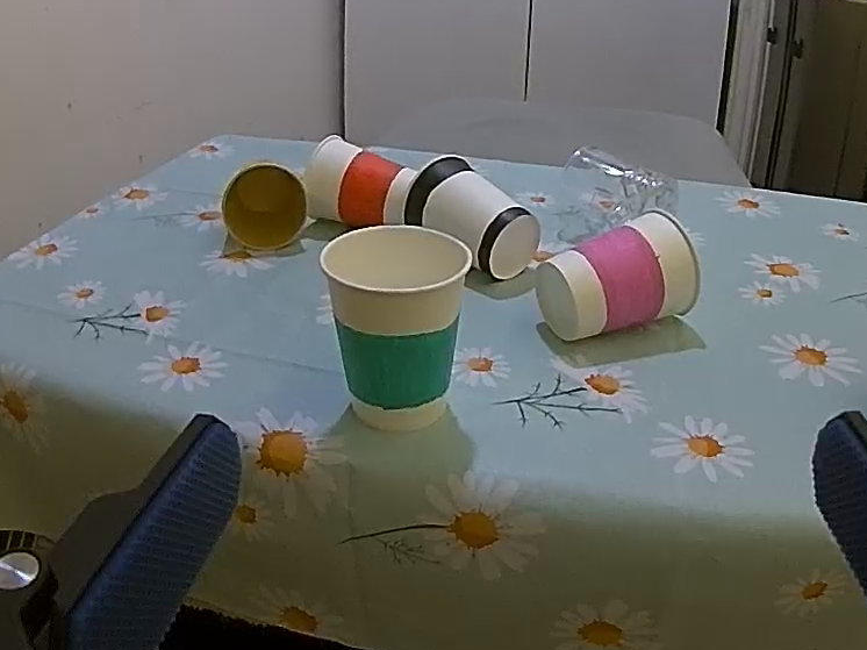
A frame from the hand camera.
Prompt: Imagine looking back at the camera from the far side of the scene. Would the plain brown cup seen at (264, 206) be on your right or left compared to the teal-sleeved paper cup seen at (398, 328)?
Response: right

Prompt: Moving your eyes upward from the bottom of the picture, which do you hit first: the black-banded cup seen at (479, 212) or the teal-sleeved paper cup seen at (398, 328)?
Response: the teal-sleeved paper cup

Prompt: Working left-to-right across the frame, which of the plain brown cup seen at (264, 206) and the black-banded cup seen at (479, 212) gets handled last, the plain brown cup seen at (264, 206) or the black-banded cup seen at (479, 212)?
Response: the black-banded cup

Prompt: Turning the picture a quarter turn counterclockwise, is the red-sleeved cup seen at (359, 183) then below or above the pink-sleeved cup seen at (621, 276)?
Response: below

Prompt: Between the claim that the teal-sleeved paper cup seen at (398, 328) is further left than the pink-sleeved cup seen at (621, 276) and the claim that the pink-sleeved cup seen at (621, 276) is further left than the teal-sleeved paper cup seen at (398, 328), which is mistaken, the first claim or the second claim?
Response: the second claim

Prompt: First claim: the plain brown cup seen at (264, 206) is not nearer the camera than the teal-sleeved paper cup seen at (398, 328). Second claim: the teal-sleeved paper cup seen at (398, 328) is not nearer the camera than the plain brown cup seen at (264, 206). Which is accurate, the second claim or the first claim?
Response: the first claim

